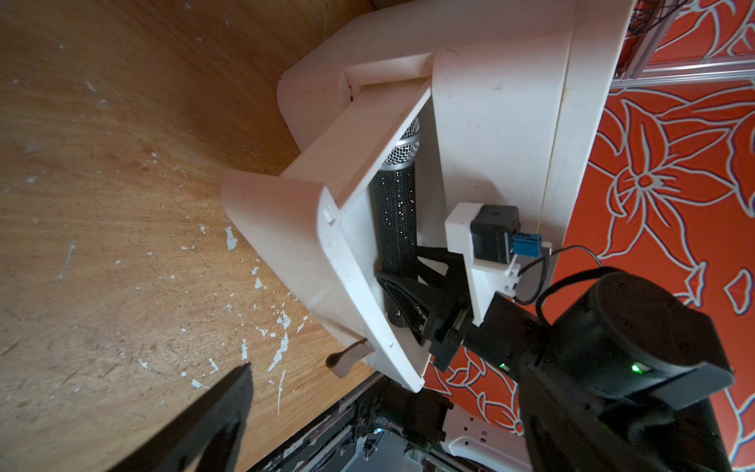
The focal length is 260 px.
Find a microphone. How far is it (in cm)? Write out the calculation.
Pixel: (391, 185)
Edge pixels: (373, 197), (414, 198)
Span in the image = √((414 - 373)² + (198 - 197)²) = 41 px
Physical span ≈ 3.9 cm
Distance from the camera = focal length · physical span / span in the image = 260 · 3.9 / 41 = 24.7 cm
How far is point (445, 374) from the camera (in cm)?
80.9
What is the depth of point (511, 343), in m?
0.222
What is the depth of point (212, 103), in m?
0.202
